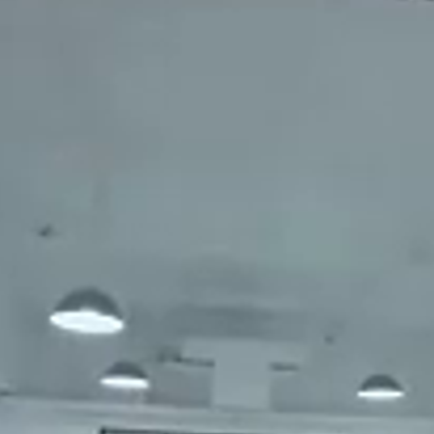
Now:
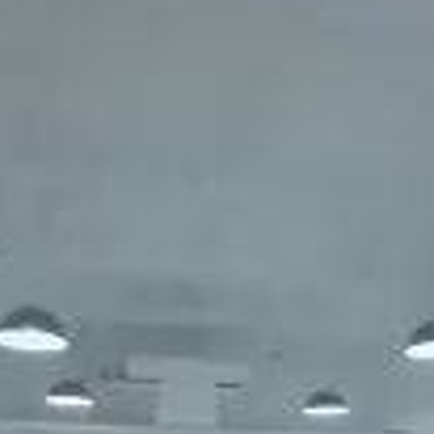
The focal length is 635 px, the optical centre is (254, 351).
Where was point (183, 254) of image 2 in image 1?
[237, 237]
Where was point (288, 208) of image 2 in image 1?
[342, 190]
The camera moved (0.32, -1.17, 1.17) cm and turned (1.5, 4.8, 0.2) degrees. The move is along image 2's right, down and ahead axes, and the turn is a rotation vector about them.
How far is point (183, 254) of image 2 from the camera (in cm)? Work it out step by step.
Same point in image 1: (237, 237)
Lens distortion: small
With the camera's turn undone = (237, 237) rotated by (-1.5, -4.8, -0.2) degrees = (183, 254)
Disparity in x = 183 − 183 = 0 px, too small to triangulate
Estimated depth ≈ 589.3 cm
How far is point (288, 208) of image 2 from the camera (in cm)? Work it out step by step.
Same point in image 1: (342, 190)
Lens distortion: small
With the camera's turn undone = (342, 190) rotated by (-1.5, -4.8, -0.2) degrees = (287, 209)
Disparity in x = 287 − 288 = -1 px, too small to triangulate
Estimated depth ≈ 508.5 cm
